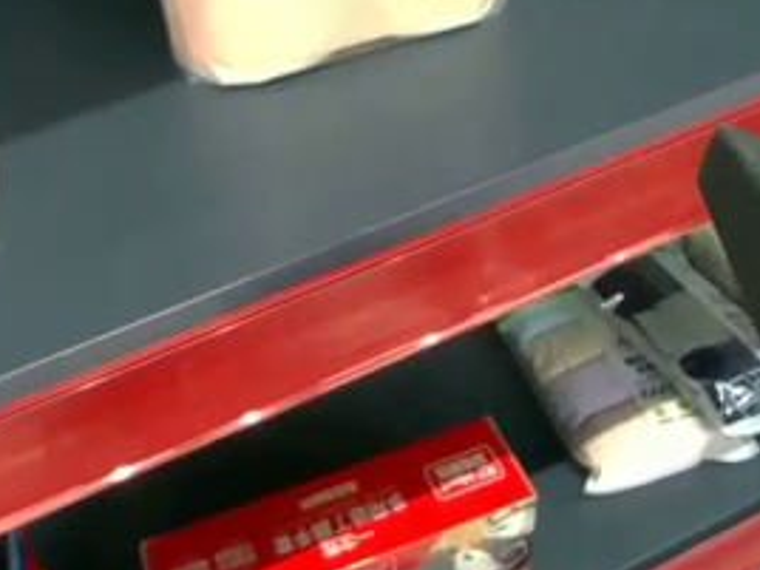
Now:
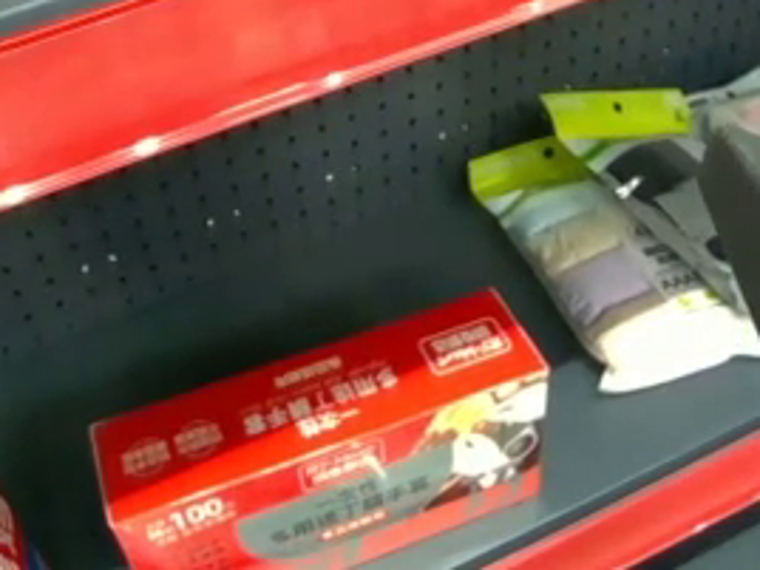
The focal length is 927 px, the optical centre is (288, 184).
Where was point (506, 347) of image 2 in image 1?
[499, 474]
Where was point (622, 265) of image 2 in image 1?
[605, 374]
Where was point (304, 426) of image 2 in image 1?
[326, 547]
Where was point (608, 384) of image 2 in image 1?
[592, 487]
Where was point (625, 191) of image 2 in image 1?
[608, 306]
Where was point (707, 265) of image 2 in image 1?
[679, 379]
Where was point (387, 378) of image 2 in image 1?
[397, 502]
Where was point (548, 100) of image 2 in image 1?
hidden
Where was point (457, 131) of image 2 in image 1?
hidden
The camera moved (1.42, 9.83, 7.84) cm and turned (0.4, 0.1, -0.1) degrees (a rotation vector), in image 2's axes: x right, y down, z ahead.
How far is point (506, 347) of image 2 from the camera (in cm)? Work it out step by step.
In image 1: (499, 474)
Lens distortion: small
With the camera's turn undone = (499, 474) rotated by (-0.4, -0.1, 0.1) degrees = (497, 481)
Disparity in y = 481 - 347 = 134 px
Pixels from centre = 481 - 184 = 297 px
Depth = (focal length * move down - pixels from centre * move ahead) / disparity = (927 * 9.83 - 297 * 7.84) / 134 = (9112.41 - 2328.48) / 134 = 6783.93 / 134 = 50.6 cm
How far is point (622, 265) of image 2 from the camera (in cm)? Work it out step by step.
In image 1: (605, 374)
Lens distortion: small
With the camera's turn undone = (605, 374) rotated by (-0.4, -0.1, 0.1) degrees = (603, 381)
Disparity in y = 381 - 265 = 116 px
Pixels from centre = 381 - 184 = 197 px
Depth = (focal length * move down - pixels from centre * move ahead) / disparity = (927 * 9.83 - 197 * 7.84) / 116 = (9112.41 - 1544.48) / 116 = 7567.93 / 116 = 65.2 cm
